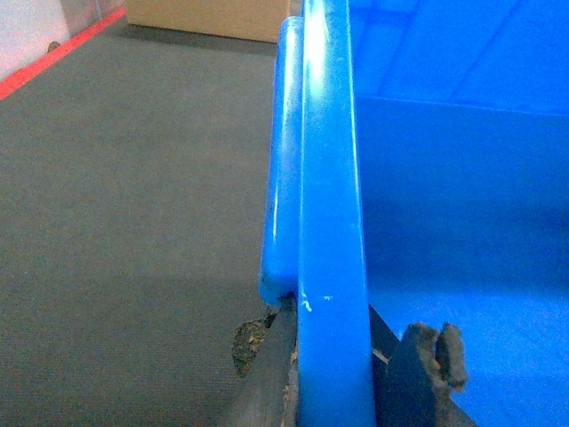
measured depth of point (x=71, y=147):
53.5 cm
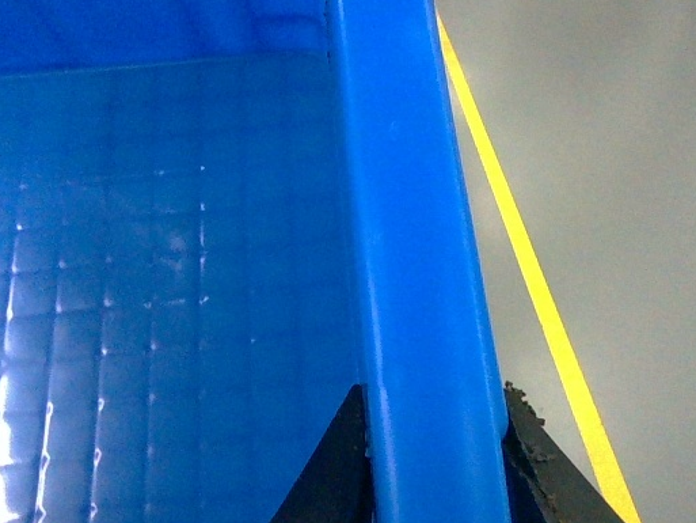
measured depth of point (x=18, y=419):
22.7 cm
